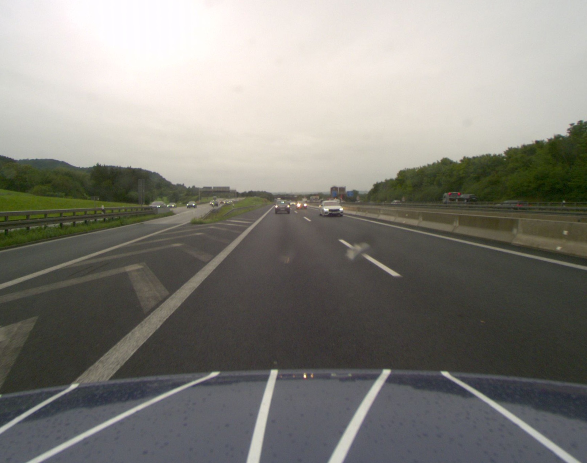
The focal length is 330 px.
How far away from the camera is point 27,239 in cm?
1329

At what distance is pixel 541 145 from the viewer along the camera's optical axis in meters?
68.2

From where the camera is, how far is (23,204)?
39437 millimetres

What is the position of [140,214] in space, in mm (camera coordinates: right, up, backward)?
(-13625, 1506, -28519)

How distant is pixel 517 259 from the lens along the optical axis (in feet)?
29.7

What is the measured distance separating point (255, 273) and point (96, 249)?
7675 millimetres

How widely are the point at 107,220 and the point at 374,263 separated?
22.9 meters

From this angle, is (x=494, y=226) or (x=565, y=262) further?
(x=494, y=226)

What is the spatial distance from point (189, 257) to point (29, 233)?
32.1ft

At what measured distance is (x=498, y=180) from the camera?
72.4 metres

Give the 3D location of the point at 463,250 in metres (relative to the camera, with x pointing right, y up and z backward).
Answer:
(5.09, -0.54, -10.51)

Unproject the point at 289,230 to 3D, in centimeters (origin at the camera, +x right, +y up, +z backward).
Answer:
(-34, 10, -1777)

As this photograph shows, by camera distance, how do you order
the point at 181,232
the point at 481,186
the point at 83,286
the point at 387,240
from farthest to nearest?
the point at 481,186 → the point at 181,232 → the point at 387,240 → the point at 83,286

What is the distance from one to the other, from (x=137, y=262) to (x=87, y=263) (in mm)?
1492

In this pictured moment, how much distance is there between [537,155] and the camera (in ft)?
217

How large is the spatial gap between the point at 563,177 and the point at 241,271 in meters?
63.4

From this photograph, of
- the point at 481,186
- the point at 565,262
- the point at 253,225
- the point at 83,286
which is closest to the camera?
the point at 83,286

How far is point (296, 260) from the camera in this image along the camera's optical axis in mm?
9327

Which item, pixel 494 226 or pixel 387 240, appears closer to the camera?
pixel 494 226

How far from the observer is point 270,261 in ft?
29.8

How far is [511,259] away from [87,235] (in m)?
18.7

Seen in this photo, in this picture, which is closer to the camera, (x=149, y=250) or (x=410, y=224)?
(x=149, y=250)

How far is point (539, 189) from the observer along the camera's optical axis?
191 ft
